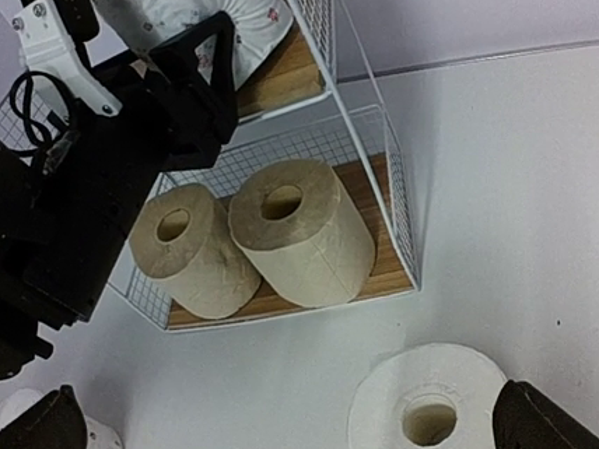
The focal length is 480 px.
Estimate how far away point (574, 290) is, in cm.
37.1
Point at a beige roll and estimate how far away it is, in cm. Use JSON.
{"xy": [294, 220], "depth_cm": 41.2}
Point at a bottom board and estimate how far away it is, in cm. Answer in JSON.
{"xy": [388, 279], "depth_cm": 45.7}
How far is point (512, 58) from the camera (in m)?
0.60
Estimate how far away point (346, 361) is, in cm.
42.9
